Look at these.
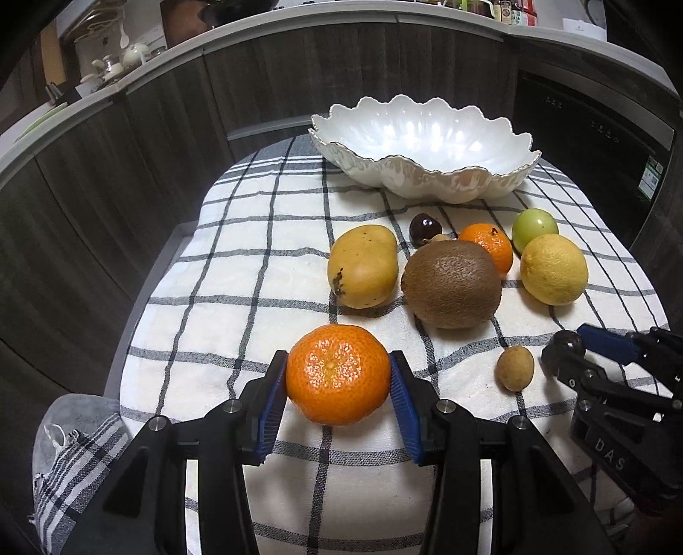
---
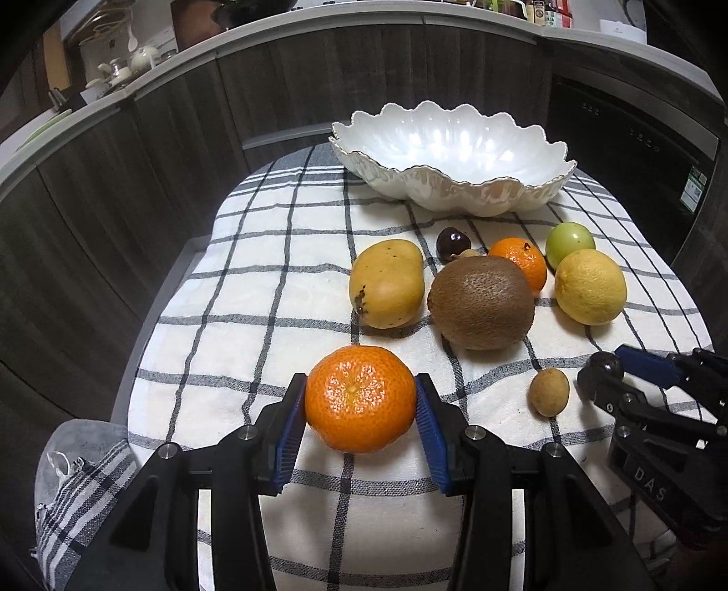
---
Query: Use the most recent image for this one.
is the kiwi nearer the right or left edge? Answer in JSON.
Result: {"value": "right"}
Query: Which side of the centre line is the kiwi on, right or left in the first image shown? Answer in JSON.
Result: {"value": "right"}
